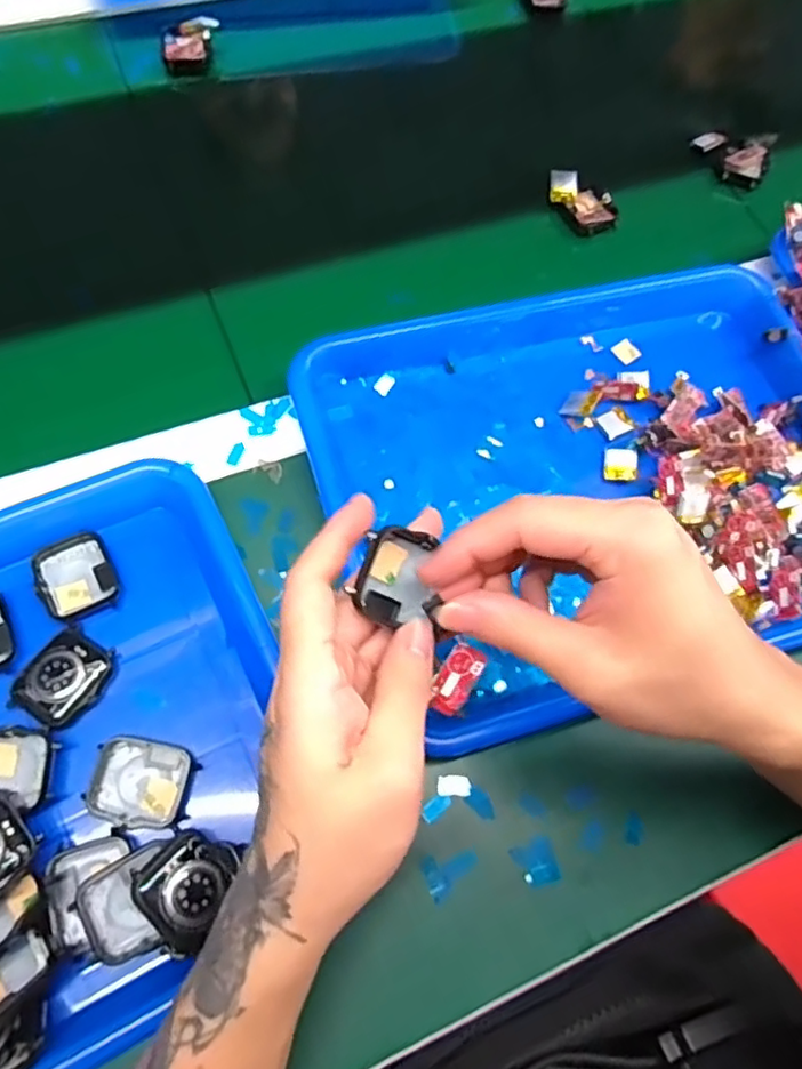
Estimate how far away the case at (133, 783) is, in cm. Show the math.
Endpoints: (90, 783), (190, 783)
Real size: about 4.8 cm
Size in the image = 190 - 90 = 100 px
Focal length: about 690 px
Distance from the camera = focal length * real size / size in the image = 690 * 4.8 / 100 = 33.1 cm
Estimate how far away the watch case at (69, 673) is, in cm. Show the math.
Endpoints: (91, 640), (35, 719)
Real size: about 4.8 cm
Size in the image = sqrt((91 - 35)^2 + (719 - 640)^2) = 97 px
Distance from the camera = focal length * real size / size in the image = 690 * 4.8 / 97 = 34.1 cm
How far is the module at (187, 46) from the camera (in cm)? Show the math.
Endpoints: (202, 15), (202, 76)
Real size: about 4.8 cm
Size in the image = 76 - 15 = 61 px
Distance from the camera = focal length * real size / size in the image = 690 * 4.8 / 61 = 54.3 cm
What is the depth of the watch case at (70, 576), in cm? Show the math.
Endpoints: (37, 594), (113, 564)
Real size: about 4.3 cm
Size in the image = sqrt((113 - 37)^2 + (594 - 564)^2) = 82 px
Distance from the camera = focal length * real size / size in the image = 690 * 4.3 / 82 = 36.2 cm
